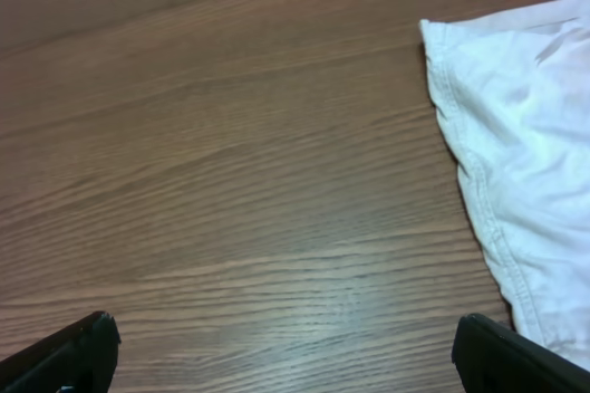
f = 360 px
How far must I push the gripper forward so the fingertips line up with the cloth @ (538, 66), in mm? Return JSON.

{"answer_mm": 286}

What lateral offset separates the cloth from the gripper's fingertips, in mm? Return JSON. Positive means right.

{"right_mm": 234}

